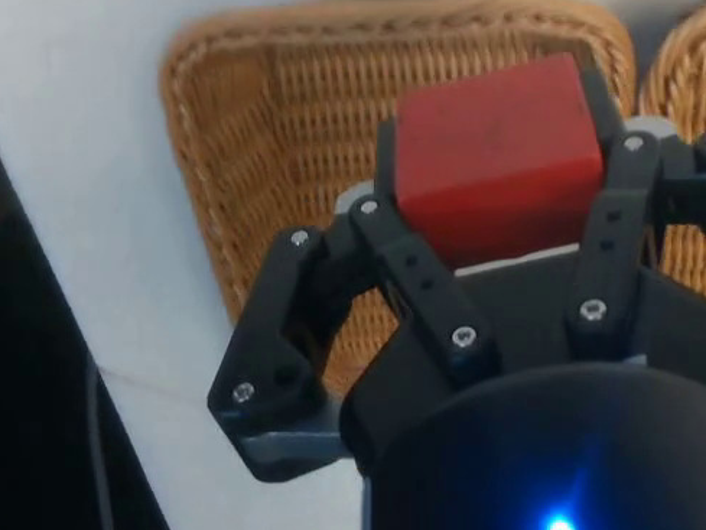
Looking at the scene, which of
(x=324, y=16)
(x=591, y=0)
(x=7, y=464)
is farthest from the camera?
(x=7, y=464)

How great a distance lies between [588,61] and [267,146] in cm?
16.7

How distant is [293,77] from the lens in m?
0.427

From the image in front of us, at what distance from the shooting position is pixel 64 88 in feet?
1.489

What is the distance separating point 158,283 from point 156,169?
0.091 meters

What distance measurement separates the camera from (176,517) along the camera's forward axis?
742mm

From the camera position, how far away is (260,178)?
44.8cm

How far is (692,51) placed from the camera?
393 mm

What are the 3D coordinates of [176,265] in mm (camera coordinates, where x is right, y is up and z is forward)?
(-106, 0, 534)

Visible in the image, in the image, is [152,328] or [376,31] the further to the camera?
[152,328]

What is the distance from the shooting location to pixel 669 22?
39.3 centimetres

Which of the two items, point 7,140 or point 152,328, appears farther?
point 152,328

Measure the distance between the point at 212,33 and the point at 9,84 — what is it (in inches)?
6.27

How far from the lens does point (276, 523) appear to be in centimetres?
73.4

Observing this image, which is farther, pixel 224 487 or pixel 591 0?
pixel 224 487

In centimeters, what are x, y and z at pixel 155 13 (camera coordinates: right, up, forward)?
(-9.3, 11.8, 41.8)

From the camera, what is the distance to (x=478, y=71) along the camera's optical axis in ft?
1.362

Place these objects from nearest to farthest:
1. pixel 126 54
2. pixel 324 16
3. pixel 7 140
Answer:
pixel 324 16 → pixel 126 54 → pixel 7 140

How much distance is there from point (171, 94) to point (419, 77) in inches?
4.75

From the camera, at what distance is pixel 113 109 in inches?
18.08

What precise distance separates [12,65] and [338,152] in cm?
16.7

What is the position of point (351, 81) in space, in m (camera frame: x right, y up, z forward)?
(-0.001, 0.089, 0.425)

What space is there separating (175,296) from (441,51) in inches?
9.51
